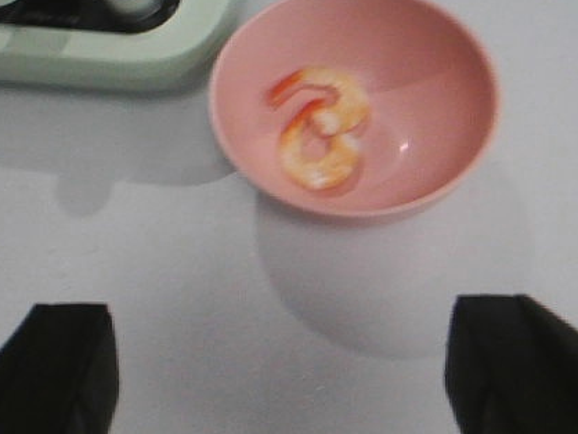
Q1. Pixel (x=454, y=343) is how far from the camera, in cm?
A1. approx. 11.1 cm

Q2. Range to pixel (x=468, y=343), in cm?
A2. approx. 10.3 cm

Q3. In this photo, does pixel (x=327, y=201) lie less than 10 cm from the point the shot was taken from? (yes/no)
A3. no

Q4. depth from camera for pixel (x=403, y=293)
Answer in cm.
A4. approx. 33.0 cm

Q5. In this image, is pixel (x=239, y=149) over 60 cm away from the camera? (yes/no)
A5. no

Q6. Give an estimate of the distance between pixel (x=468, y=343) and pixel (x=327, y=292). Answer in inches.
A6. approx. 9.1 in

